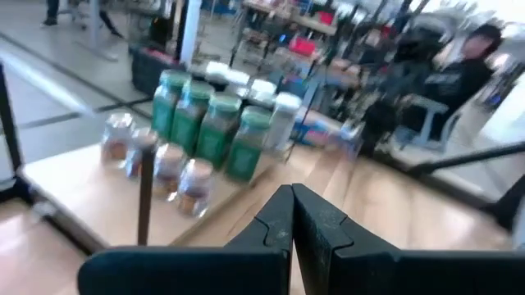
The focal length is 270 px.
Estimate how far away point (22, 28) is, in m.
3.219
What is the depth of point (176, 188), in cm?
32.7
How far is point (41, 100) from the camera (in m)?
2.035
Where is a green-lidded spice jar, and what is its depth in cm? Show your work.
Location: (198, 91)
Endpoints: (174, 110), (201, 120)
Span in the image = √((201 − 174)² + (120 − 110)²) = 29 px
Physical span ≈ 4.4 cm
Depth = focal length × physical span ÷ span in the image = 270 × 4.4 ÷ 29 = 41.0 cm
